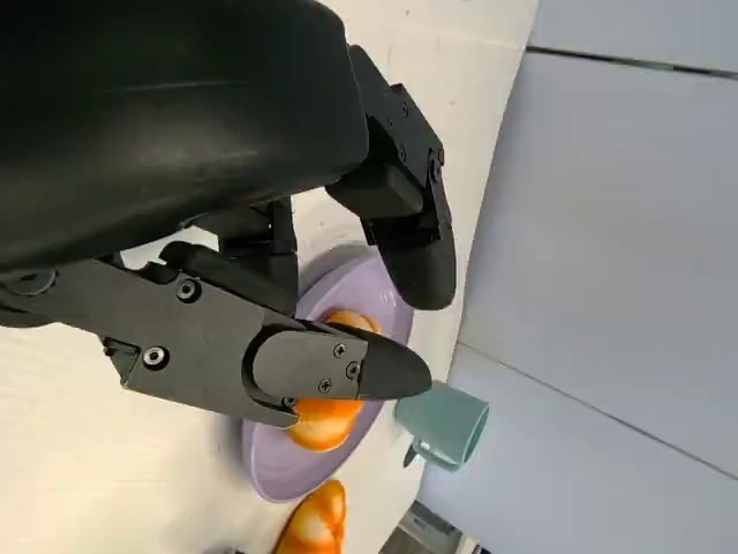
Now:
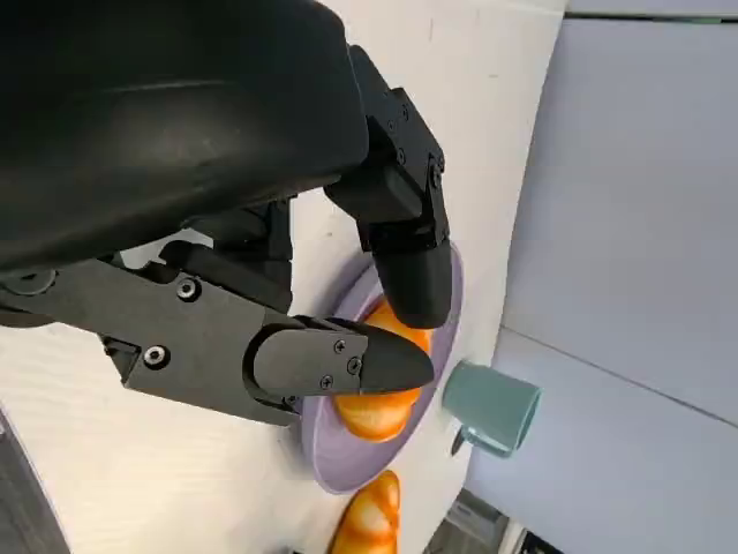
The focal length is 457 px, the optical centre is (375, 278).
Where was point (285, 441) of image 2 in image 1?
[226, 448]
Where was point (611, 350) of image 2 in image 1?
[560, 369]
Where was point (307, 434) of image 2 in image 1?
[246, 442]
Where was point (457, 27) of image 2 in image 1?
[417, 54]
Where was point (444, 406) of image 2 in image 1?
[397, 420]
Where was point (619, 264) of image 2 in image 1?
[569, 288]
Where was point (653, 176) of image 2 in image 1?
[602, 205]
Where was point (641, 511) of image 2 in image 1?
[582, 527]
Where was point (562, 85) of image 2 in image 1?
[522, 114]
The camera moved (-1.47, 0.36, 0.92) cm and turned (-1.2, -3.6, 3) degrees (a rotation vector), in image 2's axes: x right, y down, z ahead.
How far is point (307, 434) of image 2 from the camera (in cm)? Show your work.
In image 1: (246, 442)
Lens distortion: small
Corrected for the turn = (246, 442) rotated by (1.2, 3.6, -3) degrees = (286, 435)
Shift in x = 286 - 307 = -21 px
Pixels from centre = 286 - 375 = -89 px
Depth = (focal length * move right - pixels from centre * move ahead) / shift = (457 * (-1.47) - (-89) * 0.92) / (-21) = (-671.79 - (-81.88)) / (-21) = -589.91 / (-21) = 28.1 cm
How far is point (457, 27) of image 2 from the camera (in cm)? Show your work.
In image 1: (417, 54)
Lens distortion: small
Corrected for the turn = (417, 54) rotated by (1.2, 3.6, -3) degrees = (434, 38)
Shift in x = 434 - 457 = -23 px
Pixels from centre = 434 - 375 = 59 px
Depth = (focal length * move right - pixels from centre * move ahead) / shift = (457 * (-1.47) - 59 * 0.92) / (-23) = (-671.79 - 54.28) / (-23) = -726.07 / (-23) = 31.6 cm
